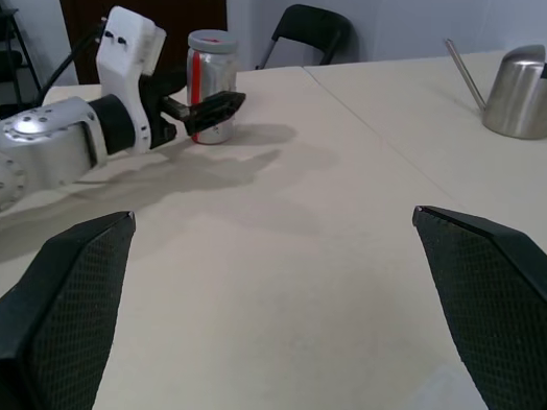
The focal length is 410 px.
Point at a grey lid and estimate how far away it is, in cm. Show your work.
Pixel: (206, 41)
Edge pixels: (188, 41), (236, 41)
Apparent size = 236 - 188 = 48 px
True size ≈ 4.8 cm
Distance = focal length · true size / apparent size = 410 · 4.8 / 48 = 41.0 cm
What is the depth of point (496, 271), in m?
0.072
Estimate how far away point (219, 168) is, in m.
0.416
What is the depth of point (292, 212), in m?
0.353
